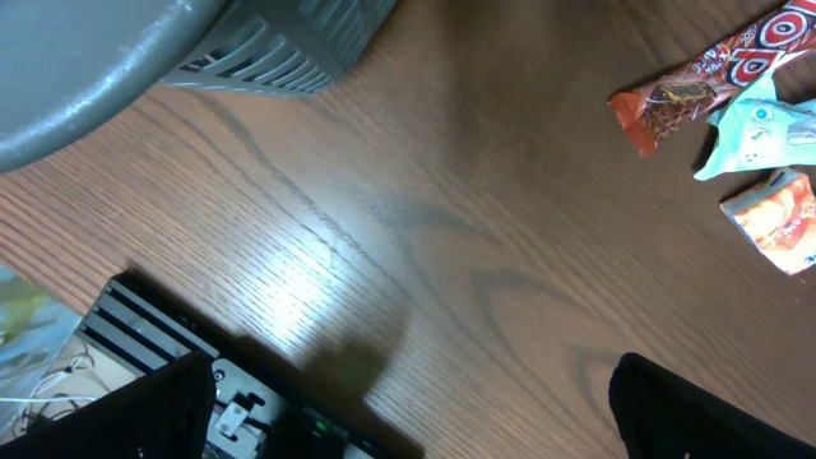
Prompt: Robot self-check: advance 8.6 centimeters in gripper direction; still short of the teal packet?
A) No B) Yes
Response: B

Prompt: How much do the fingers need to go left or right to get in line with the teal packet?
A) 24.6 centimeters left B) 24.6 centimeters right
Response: B

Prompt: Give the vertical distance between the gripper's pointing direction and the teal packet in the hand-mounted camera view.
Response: 0.3 centimeters up

